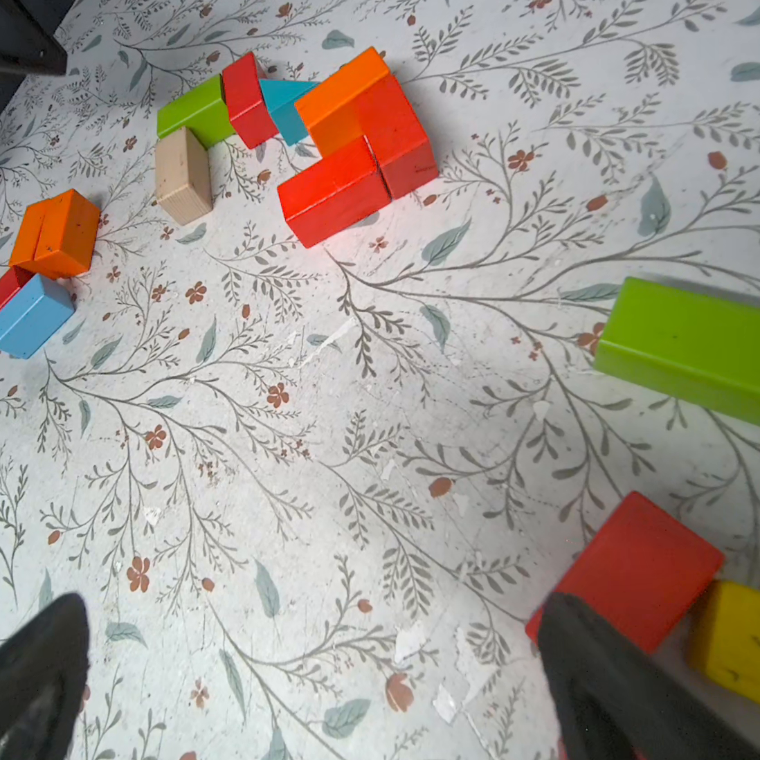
- I'm trying to aim at the red block seen at x=336, y=193 — tell me the sideways and up/down shift. (Unit: inches) Number only. Count right and up as positive.
= (0.2, 1.8)
- For alignment with the lime-green brick seen at x=713, y=351, is a rightward move of the end effector required? Answer yes or no.
= Yes
- how much distance between gripper fingers and the orange brick seen at x=326, y=112
(Unit: inches) Number only.
= 10.9
- What is the remaining forward travel for the fingers to reach the lime-green brick seen at x=713, y=351, in inches? Number only.
= 3.4
- From the fingertips, how far forward (along the gripper axis) is the red block seen at x=336, y=193, in inches? Number only.
= 8.5
